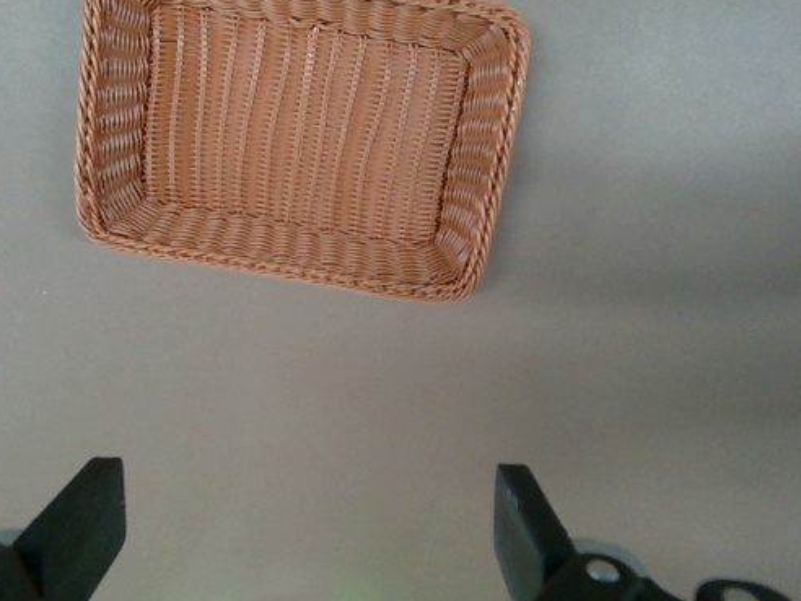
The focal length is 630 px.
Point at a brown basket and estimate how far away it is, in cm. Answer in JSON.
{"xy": [118, 90], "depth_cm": 52.0}
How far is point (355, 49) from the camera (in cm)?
54.2
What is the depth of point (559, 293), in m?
0.605
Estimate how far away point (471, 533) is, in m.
0.673
